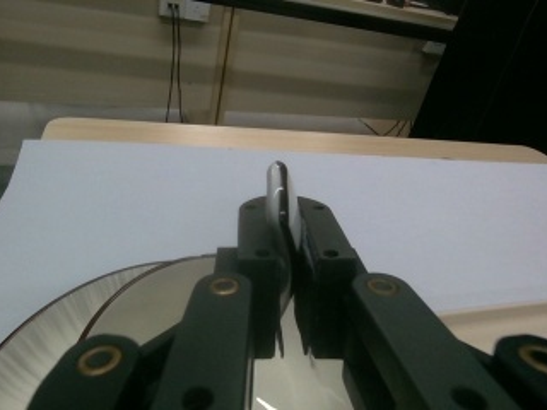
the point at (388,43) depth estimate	60.0 inches
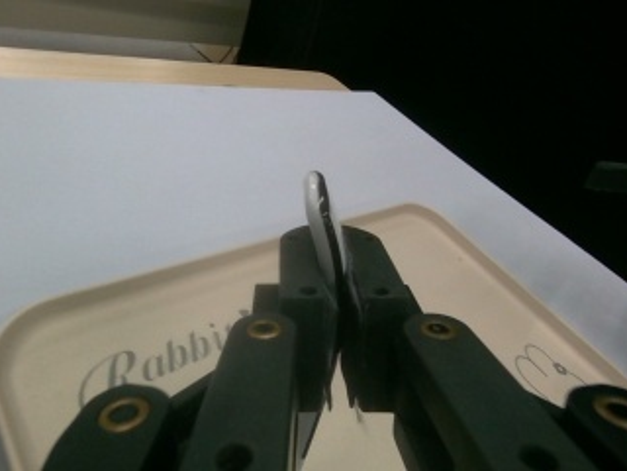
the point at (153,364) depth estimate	8.1 inches
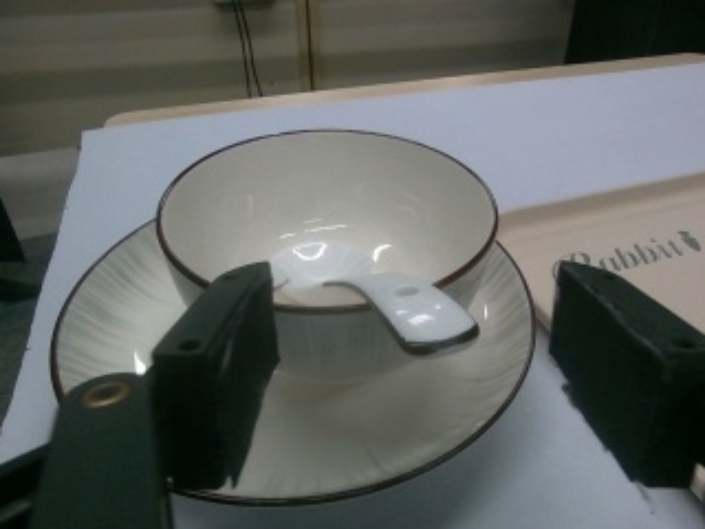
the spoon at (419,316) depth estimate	3.6 inches
